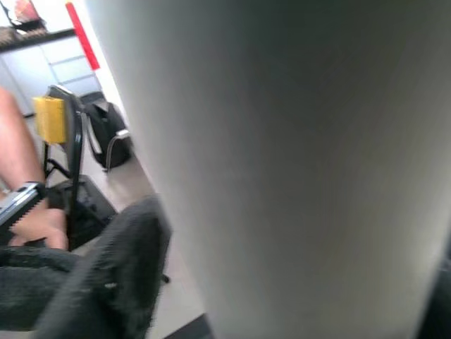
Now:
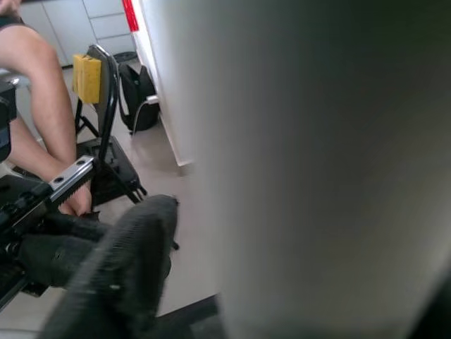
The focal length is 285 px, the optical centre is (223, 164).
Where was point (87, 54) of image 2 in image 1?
[49, 95]
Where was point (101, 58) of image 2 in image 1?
[62, 97]
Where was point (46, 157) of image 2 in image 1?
hidden
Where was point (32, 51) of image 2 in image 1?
out of view
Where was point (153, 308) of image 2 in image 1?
on the gripper
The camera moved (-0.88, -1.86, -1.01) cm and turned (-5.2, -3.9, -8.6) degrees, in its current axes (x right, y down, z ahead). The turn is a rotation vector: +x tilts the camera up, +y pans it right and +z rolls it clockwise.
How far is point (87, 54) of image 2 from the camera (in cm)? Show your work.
Match in image 1: (49, 95)
Lens distortion: small
Without the rotation = (49, 95) rotated by (5.2, 3.9, 8.6) degrees = (84, 46)
Parallax in y = 46 - 54 = -8 px, too small to triangulate
Estimated depth ~ 85.3 cm
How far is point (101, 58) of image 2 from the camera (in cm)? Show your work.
Match in image 1: (62, 97)
Lens distortion: small
Without the rotation = (62, 97) rotated by (5.2, 3.9, 8.6) degrees = (96, 50)
Parallax in y = 50 - 58 = -8 px, too small to triangulate
Estimated depth ~ 78.9 cm
